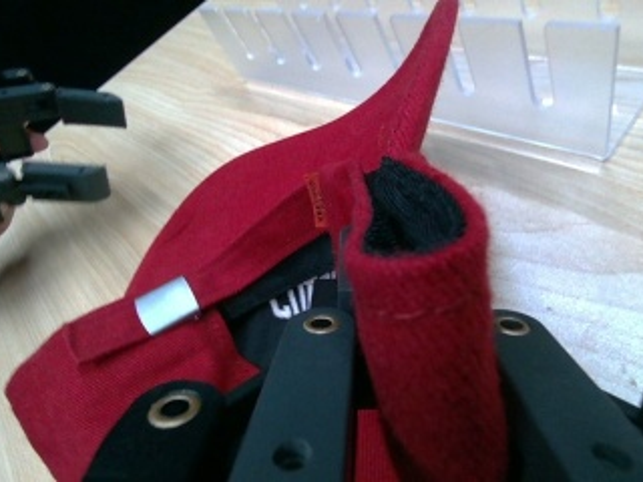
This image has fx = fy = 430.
### Of the two, the point at 493,248 and the point at 471,147, which one is farther back?
point at 471,147

